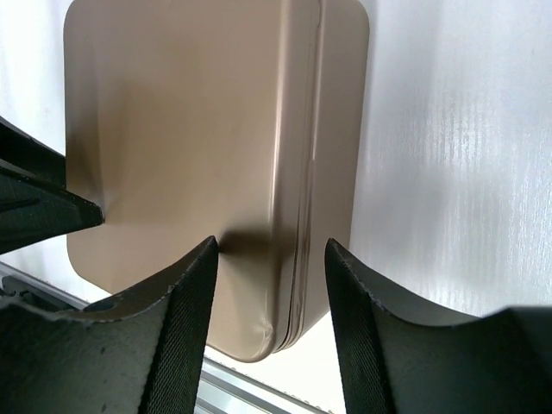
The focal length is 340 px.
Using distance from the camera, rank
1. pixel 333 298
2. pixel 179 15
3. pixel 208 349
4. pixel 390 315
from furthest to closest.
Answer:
1. pixel 208 349
2. pixel 179 15
3. pixel 333 298
4. pixel 390 315

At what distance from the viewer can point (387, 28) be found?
6.47 inches

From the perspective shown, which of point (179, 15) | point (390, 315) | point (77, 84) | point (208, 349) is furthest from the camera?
point (208, 349)

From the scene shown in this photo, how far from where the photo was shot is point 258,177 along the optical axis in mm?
137

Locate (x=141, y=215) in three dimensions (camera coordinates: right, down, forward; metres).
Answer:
(-0.075, 0.005, 0.186)

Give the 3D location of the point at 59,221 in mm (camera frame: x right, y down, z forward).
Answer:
(-126, 8, 194)

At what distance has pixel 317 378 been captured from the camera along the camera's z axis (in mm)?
221

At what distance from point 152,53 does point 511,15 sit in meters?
0.16

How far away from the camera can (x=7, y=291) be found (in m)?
0.50

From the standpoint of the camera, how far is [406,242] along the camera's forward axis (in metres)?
0.18

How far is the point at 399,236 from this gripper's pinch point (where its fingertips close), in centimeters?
7.3

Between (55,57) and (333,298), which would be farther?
(55,57)

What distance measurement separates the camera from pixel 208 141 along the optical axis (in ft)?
0.49

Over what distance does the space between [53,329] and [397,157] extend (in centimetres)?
16.2

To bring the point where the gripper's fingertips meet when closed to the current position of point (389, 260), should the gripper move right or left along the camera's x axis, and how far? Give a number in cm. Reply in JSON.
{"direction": "right", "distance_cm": 6.3}

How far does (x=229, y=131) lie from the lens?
0.14 m

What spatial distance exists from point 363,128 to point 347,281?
100 millimetres

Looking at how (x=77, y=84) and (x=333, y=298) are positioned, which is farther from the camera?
(x=77, y=84)

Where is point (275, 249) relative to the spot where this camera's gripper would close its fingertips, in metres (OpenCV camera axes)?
(0.002, 0.000, -0.011)

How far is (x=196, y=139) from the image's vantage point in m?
0.15

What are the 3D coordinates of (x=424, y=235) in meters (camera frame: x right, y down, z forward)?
(0.074, 0.015, 0.170)

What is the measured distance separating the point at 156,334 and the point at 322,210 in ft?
0.32

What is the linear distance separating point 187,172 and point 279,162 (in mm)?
52

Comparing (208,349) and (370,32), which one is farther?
(208,349)

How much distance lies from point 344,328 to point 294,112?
0.08 meters

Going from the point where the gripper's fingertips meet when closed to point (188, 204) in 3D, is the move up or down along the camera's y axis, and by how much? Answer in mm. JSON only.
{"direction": "up", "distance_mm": 19}

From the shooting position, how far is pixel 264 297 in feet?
0.47
